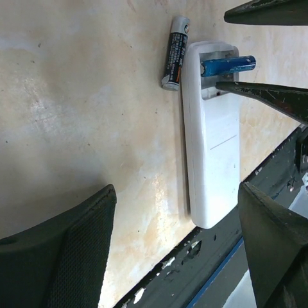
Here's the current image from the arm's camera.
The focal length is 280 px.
How deep is the remote seen at (216,147) relative to the fingertips, in the gripper's pointing direction?
4.9 centimetres.
Is the remote seen at (216,147) on the gripper's line, within 2 centimetres? Answer yes or no.
No.
